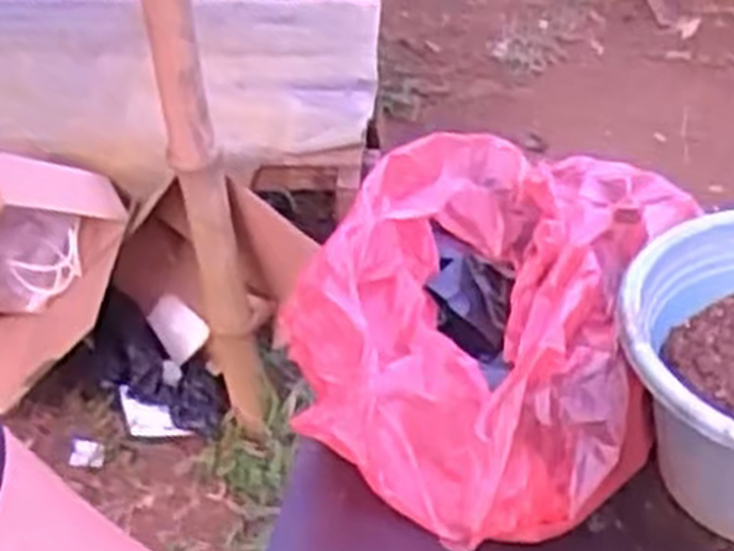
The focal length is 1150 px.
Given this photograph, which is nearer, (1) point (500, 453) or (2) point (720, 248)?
(1) point (500, 453)

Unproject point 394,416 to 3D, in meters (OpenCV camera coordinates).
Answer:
(0.020, 0.103, 0.832)

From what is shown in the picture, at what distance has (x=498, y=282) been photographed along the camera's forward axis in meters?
0.970

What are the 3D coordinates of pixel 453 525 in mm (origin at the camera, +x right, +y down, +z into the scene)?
(61, 176, 802)

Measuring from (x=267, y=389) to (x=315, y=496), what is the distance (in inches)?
38.65

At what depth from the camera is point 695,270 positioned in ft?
2.873

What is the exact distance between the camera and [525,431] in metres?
0.798

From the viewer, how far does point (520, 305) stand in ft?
3.127

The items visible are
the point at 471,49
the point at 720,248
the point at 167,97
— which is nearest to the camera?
the point at 720,248

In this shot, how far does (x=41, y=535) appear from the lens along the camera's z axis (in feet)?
0.944

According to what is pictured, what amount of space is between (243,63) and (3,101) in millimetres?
406

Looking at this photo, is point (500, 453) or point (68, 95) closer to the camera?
point (500, 453)

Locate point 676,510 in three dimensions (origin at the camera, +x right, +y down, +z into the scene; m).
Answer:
(0.232, 0.176, 0.853)

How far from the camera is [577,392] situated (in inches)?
31.08

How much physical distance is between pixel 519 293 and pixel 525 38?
1.920m

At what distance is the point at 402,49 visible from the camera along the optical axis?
2.698m

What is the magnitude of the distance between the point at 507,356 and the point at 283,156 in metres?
0.923

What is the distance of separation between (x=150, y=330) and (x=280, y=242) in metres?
0.367

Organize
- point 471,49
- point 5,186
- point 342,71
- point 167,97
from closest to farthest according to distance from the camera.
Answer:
point 167,97 → point 5,186 → point 342,71 → point 471,49

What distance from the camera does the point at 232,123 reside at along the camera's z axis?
1791 mm

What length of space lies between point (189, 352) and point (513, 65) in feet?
4.032

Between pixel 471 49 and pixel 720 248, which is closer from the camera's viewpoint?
pixel 720 248

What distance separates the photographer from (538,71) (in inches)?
106.65
